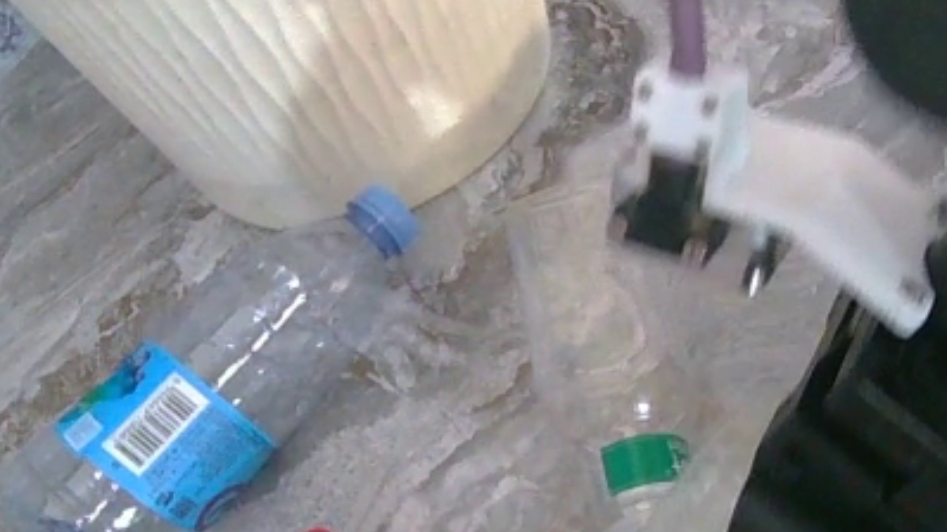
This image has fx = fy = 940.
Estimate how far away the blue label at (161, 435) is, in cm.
36.2
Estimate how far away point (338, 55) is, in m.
0.38
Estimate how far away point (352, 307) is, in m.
0.42
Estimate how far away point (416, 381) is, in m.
0.42
